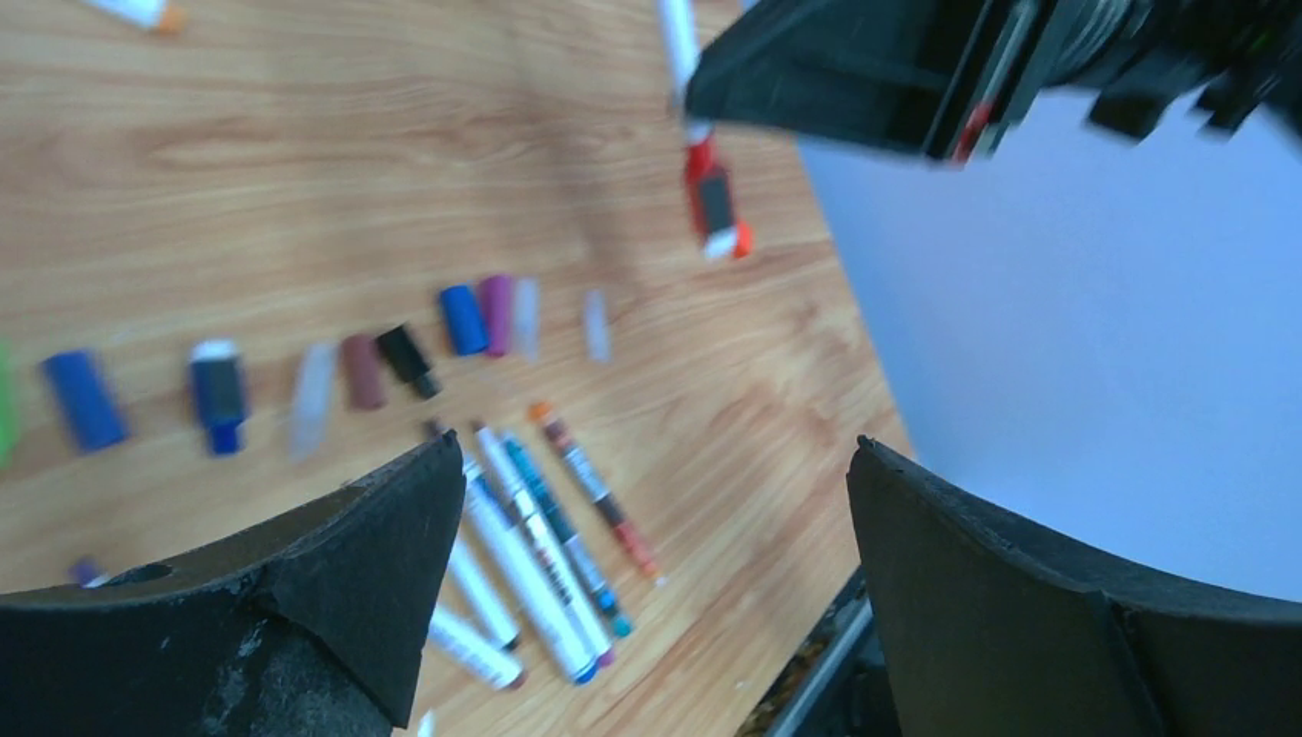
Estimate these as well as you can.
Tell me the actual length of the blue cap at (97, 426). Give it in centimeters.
3.1 centimeters
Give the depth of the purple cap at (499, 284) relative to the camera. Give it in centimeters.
32.7 centimeters
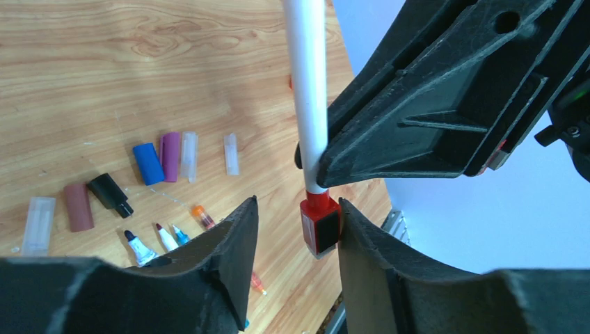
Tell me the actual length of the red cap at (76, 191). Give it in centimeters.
3.0 centimeters
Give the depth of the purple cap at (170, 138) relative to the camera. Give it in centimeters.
24.6 centimeters
